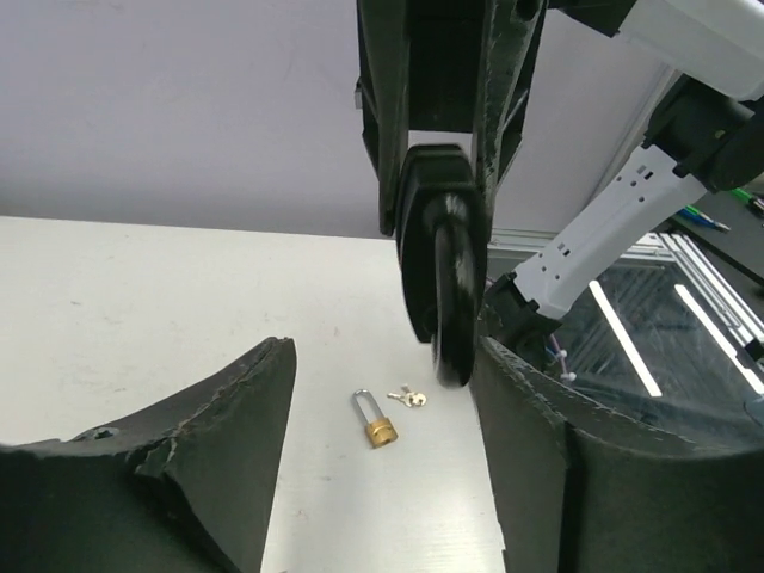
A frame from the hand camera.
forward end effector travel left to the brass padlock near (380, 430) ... 13.6cm
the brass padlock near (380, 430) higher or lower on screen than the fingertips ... lower
